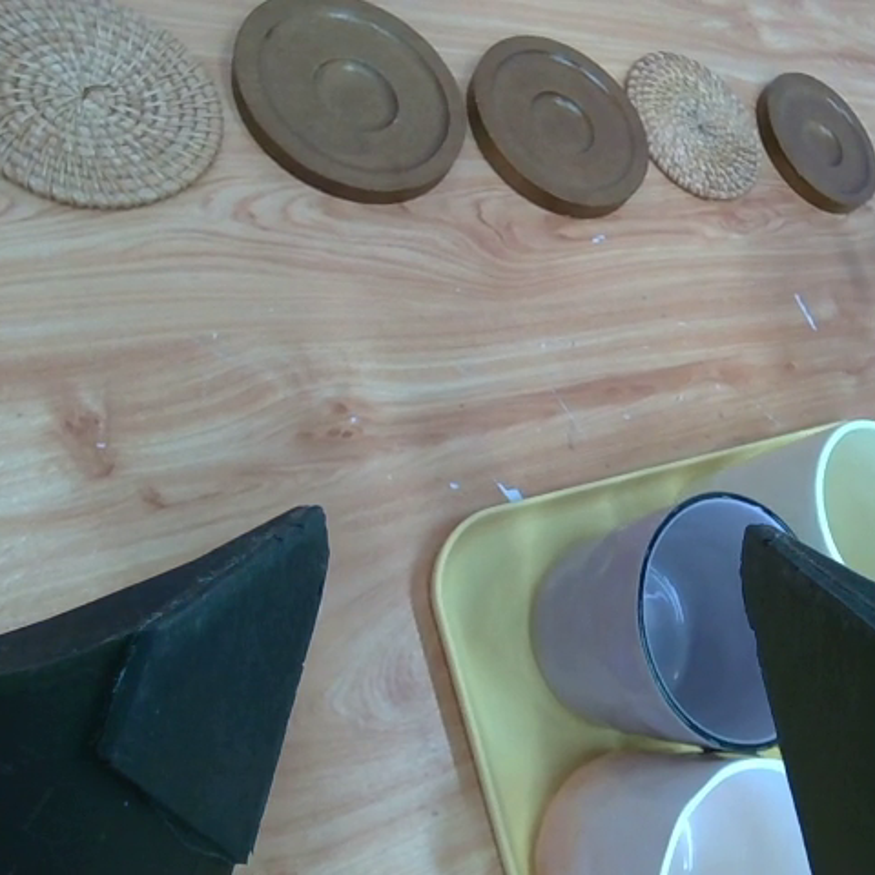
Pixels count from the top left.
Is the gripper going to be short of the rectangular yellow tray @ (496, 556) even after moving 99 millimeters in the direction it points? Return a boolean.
false
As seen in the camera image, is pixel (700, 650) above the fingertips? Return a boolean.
false
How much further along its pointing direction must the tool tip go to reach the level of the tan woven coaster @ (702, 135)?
361 millimeters
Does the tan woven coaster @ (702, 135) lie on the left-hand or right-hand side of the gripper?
right
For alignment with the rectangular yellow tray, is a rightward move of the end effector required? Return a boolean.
false
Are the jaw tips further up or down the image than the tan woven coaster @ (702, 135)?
down
